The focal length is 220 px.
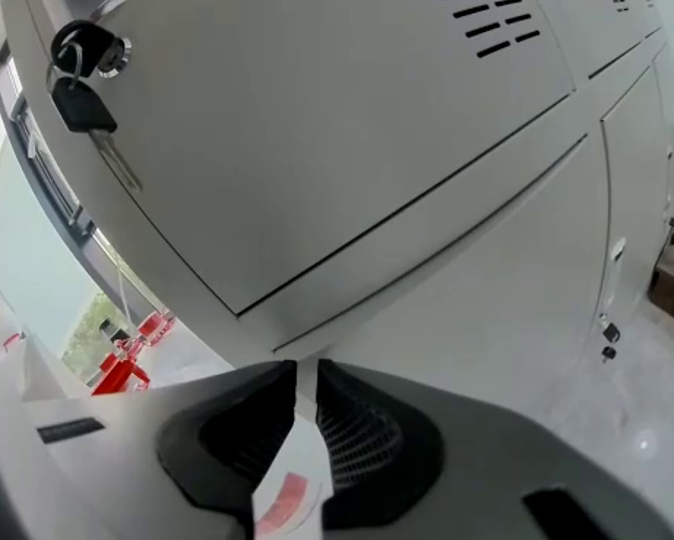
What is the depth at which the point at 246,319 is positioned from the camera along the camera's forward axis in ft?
0.36

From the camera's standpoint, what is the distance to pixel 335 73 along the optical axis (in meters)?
0.08

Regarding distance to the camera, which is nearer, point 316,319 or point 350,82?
point 350,82

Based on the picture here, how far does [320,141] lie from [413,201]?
57 mm

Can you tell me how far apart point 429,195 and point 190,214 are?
4.98 inches

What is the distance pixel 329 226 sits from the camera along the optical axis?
3.92 inches

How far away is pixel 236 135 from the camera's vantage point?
0.09 m

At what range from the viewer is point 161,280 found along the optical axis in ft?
0.33

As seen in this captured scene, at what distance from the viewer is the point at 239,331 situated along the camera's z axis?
11.2 centimetres

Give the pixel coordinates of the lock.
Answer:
[76, 41]

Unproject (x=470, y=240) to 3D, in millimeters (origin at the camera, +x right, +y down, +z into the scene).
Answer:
(75, -15, 115)

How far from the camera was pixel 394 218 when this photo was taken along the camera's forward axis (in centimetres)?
10.8

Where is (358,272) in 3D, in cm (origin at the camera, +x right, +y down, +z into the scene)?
(1.2, 0.2, 11.9)

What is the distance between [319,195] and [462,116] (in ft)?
0.27

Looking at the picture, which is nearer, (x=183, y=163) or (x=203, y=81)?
(x=203, y=81)

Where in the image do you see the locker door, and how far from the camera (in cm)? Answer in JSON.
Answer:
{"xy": [326, 75], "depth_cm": 7.9}

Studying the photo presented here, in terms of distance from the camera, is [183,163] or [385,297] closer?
[183,163]

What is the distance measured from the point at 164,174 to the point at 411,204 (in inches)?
5.19

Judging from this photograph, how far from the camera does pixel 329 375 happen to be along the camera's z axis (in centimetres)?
10.0
